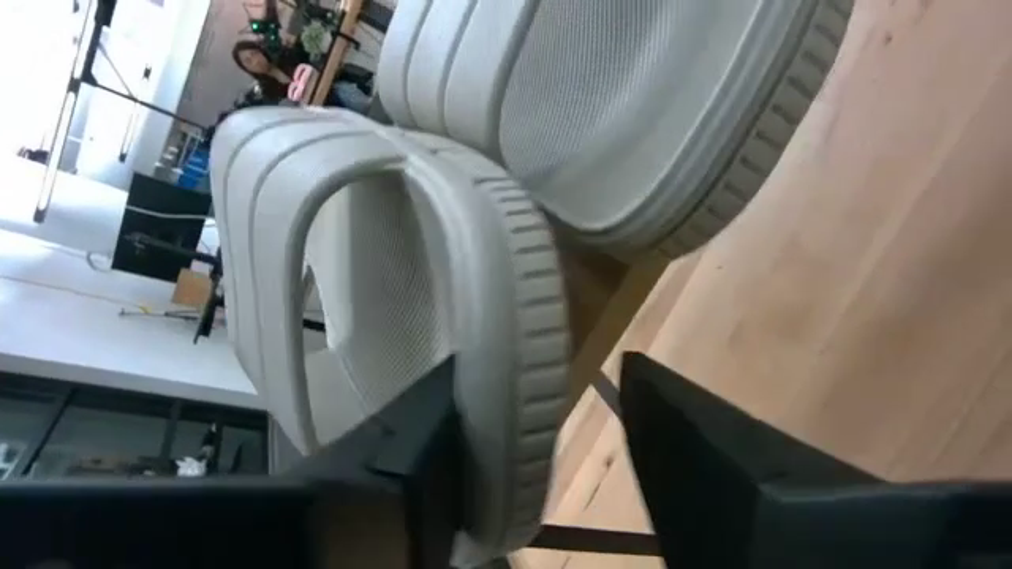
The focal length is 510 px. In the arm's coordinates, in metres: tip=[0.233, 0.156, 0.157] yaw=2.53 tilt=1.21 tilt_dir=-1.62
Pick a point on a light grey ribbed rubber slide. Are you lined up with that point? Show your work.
Light grey ribbed rubber slide: at (465, 269)
Going straight down, the gripper lands at: (910, 479)
Offset right in the image ≈ 0.024 m, ignoring height (the point only appears left of the landing spot because of the viewpoint)
Offset up in the image ≈ 0.000 m
Image right, in the arm's axes = (cos(yaw), sin(yaw)) = (cos(2.53), sin(2.53)) = (-0.819, 0.574)
Image up, in the arm's axes = (-sin(yaw), cos(yaw)) = (-0.574, -0.819)
Move = offset right × image right + offset up × image up = 0.024 × (-0.819, 0.574) + 0.000 × (-0.574, -0.819) = (-0.020, 0.014) m
Goal = tip + move = (0.233, 0.156) + (-0.020, 0.014) = (0.213, 0.170) m
Distance to move = √((-0.020)² + 0.014²) = 0.024 m
Lined up (within 0.02 m)? 0.024 ≥ 0.02, so no
